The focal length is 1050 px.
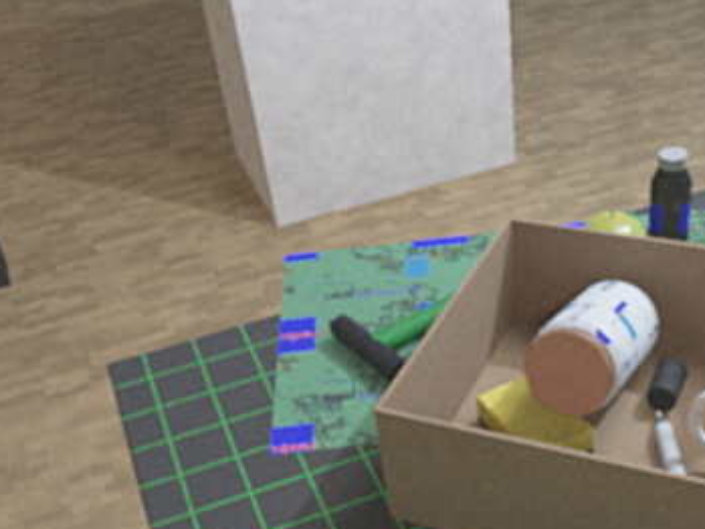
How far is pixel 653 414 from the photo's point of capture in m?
0.923

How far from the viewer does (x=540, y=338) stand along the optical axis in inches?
33.90

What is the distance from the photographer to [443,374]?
915mm

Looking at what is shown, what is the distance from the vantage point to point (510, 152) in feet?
9.273

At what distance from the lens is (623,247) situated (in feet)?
3.187
